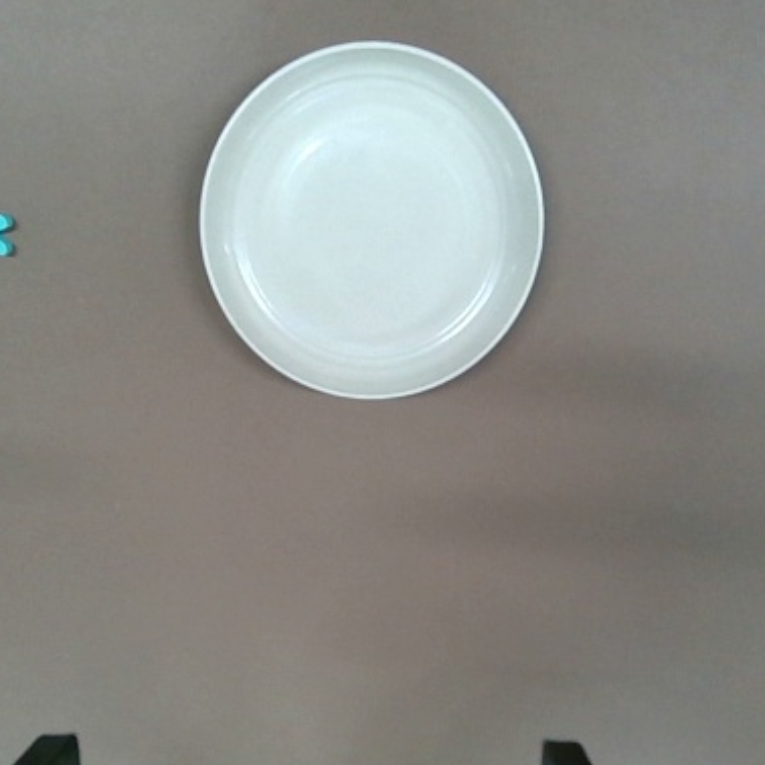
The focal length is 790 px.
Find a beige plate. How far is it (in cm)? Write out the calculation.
Position in the image: (371, 219)
Edges: (371, 43), (371, 399)
Apparent size = 399 - 43 = 356 px
Actual size ~ 19.9 cm
Distance = focal length * actual size / apparent size = 790 * 19.9 / 356 = 44.2 cm
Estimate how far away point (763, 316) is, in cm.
49.8
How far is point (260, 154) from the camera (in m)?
0.45
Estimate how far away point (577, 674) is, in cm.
59.8
